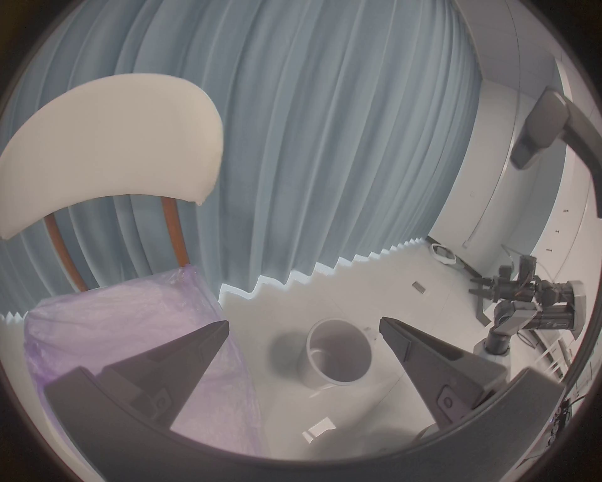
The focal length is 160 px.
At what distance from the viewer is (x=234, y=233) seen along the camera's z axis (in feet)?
1.987

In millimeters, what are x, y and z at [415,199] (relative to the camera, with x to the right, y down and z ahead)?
(1021, -371, 1250)

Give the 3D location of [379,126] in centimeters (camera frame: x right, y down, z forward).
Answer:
(38.4, -55.9, 64.4)

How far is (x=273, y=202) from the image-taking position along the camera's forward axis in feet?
2.169

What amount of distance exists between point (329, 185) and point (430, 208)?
5.493ft

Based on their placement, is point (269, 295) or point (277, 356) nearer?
point (277, 356)

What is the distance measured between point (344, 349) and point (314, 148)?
0.765 metres

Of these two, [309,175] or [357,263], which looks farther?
[357,263]

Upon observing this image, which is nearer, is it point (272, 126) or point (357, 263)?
point (272, 126)

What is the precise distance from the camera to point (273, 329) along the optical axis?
26.47 inches

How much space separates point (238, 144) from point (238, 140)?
0.012 meters

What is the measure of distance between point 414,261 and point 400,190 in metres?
0.887

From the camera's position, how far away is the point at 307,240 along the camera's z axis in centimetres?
85.8

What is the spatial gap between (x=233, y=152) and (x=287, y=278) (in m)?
0.645

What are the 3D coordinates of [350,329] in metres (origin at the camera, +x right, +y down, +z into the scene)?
(0.175, 0.315, 0.526)

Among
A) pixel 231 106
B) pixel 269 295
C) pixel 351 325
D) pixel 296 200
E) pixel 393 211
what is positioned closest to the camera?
pixel 231 106

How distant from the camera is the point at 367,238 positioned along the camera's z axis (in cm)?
120.7

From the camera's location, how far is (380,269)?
124.7 cm

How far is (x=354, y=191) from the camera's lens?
82.6 cm

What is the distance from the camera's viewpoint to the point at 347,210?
881 mm

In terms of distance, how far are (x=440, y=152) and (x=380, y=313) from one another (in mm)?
1469

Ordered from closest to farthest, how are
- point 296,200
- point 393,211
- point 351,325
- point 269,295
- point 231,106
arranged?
point 231,106 < point 351,325 < point 296,200 < point 269,295 < point 393,211

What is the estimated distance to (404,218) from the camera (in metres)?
1.329
